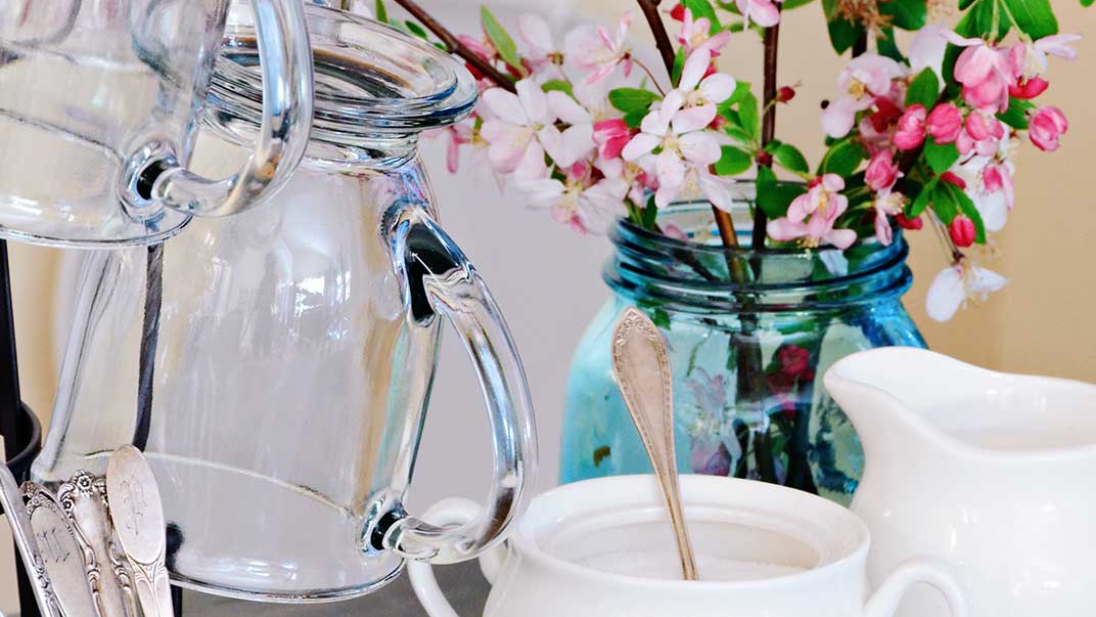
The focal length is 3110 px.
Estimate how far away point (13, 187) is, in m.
0.553
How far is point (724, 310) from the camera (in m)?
0.893
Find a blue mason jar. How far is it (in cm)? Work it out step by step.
Pixel: (735, 352)
Edge pixels: (568, 393), (906, 311)
Apparent size = √((906 − 568)² + (393 − 311)²) = 348 px
Actual size ≈ 10.1 cm
Depth = focal length × actual size ÷ apparent size = 3110 × 10.1 ÷ 348 = 90.3 cm
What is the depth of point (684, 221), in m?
0.929
